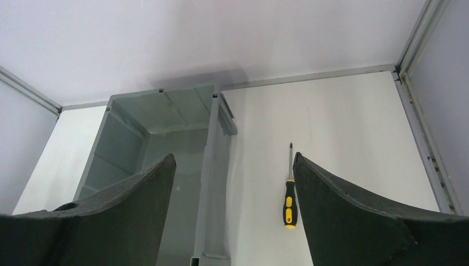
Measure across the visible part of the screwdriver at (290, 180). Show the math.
True span ≈ 20.0 cm
Edge pixels: (290, 143), (290, 228)
Span in pixels = 228 - 143 = 85 px
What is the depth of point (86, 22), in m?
0.580
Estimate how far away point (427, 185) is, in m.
0.476
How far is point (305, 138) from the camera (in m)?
0.590
